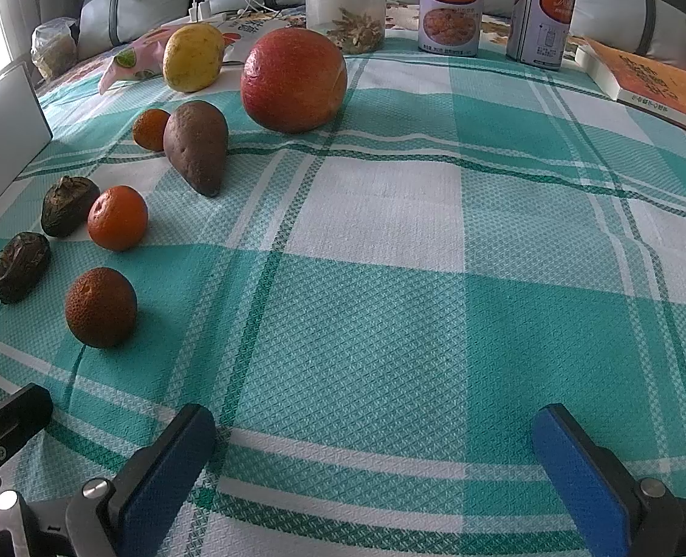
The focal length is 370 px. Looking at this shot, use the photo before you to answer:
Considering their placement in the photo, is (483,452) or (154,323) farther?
(154,323)

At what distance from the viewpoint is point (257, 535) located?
0.280 ft

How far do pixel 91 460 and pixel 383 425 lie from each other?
10.4cm

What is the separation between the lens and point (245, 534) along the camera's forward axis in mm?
85

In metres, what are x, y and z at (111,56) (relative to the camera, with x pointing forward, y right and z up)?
(0.894, -0.774, 0.737)

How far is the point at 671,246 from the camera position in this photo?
0.142m

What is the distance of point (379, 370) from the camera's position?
116 mm

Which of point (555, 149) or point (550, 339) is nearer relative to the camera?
point (550, 339)

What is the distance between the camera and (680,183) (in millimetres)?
180

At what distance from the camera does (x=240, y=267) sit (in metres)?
0.148

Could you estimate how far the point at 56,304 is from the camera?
0.146 m

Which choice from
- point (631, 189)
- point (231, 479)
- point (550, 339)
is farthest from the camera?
point (631, 189)

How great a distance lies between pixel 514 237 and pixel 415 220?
45 millimetres

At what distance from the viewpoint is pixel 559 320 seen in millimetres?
122

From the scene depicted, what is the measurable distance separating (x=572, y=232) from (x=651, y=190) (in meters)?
0.098

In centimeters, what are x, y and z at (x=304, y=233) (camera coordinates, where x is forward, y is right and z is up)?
(15.8, -1.7, 1.9)

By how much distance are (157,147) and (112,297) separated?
0.143 meters

